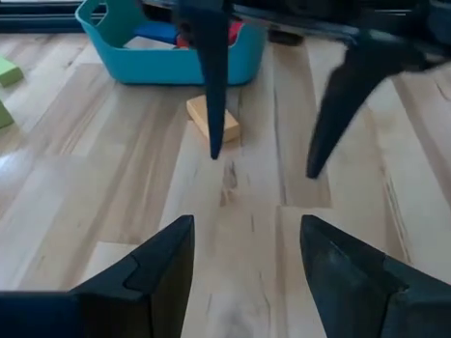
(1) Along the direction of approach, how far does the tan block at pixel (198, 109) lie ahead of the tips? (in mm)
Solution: Roughly 218 millimeters
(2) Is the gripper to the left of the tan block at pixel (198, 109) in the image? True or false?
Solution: False
